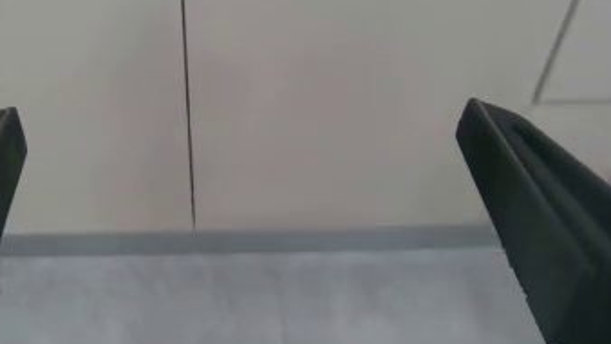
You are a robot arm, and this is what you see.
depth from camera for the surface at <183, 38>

approximately 0.597 m

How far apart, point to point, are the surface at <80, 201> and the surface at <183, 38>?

approximately 0.283 m

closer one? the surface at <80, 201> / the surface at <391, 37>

the surface at <391, 37>

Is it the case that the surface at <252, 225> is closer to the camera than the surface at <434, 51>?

no

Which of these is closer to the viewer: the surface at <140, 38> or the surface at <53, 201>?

the surface at <140, 38>

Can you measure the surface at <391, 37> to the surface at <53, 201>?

approximately 0.465 m

